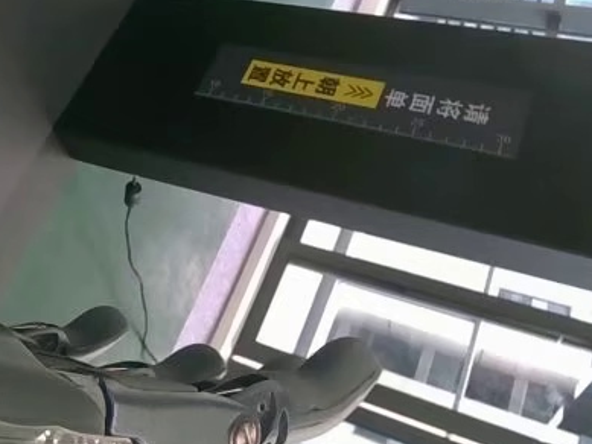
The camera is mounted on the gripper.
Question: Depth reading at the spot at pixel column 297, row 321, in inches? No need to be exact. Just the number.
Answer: 110

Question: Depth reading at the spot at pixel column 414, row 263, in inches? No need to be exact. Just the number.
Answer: 117

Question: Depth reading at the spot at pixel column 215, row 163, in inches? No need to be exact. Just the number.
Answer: 15

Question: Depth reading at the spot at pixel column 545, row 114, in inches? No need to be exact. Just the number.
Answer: 14

